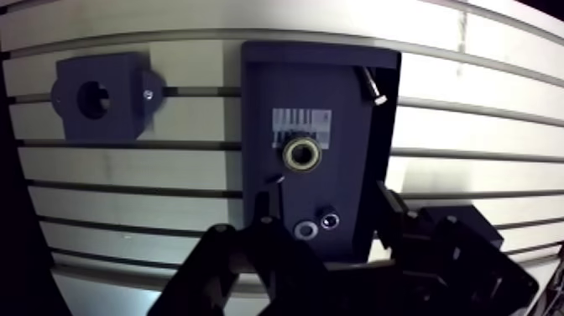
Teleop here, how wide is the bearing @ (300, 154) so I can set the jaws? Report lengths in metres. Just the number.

0.034

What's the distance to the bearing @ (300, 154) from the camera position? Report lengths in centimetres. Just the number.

28.3

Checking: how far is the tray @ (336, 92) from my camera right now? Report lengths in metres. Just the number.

0.265

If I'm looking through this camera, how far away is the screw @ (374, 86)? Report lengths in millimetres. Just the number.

251

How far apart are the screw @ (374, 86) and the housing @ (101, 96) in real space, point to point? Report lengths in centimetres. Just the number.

24.3

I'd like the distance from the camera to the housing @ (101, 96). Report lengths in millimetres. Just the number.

267

